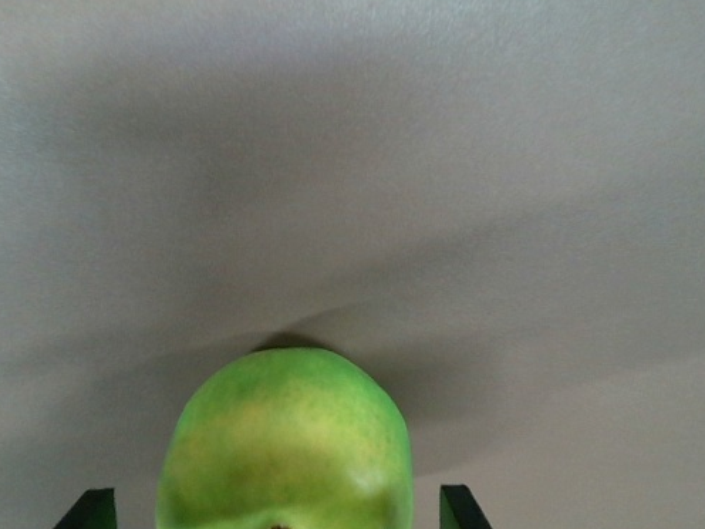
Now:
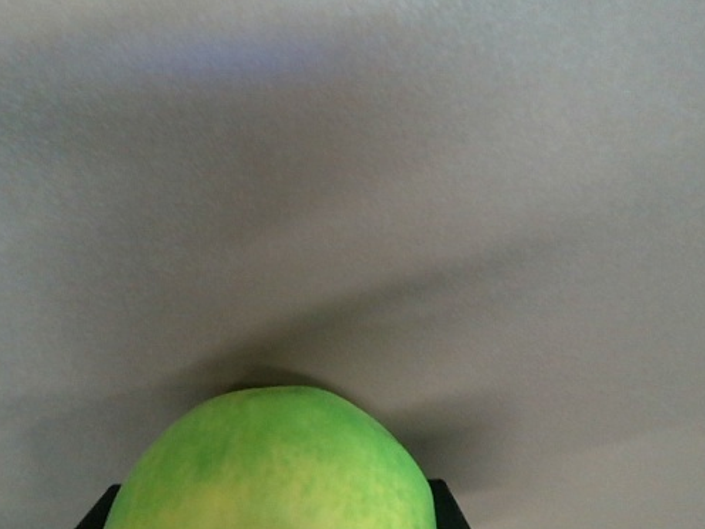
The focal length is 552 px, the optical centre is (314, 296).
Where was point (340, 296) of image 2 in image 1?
[355, 257]
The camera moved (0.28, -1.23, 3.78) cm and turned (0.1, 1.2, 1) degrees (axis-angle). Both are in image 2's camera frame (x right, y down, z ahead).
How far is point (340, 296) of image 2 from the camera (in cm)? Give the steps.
Match in image 1: (355, 257)
Lens distortion: small
Corrected for the turn = (355, 257) rotated by (-0.1, -1.2, -1) degrees = (343, 257)
Shift in y = 257 − 296 = -39 px
Pixels from centre = 257 − 296 = -39 px
Depth = (focal length × move down − pixels from centre × move ahead) ÷ shift = (552 × (-1.23) − (-39) × 3.78) ÷ (-39) = (-678.96 − (-147.42)) ÷ (-39) = -531.54 ÷ (-39) = 13.6 cm
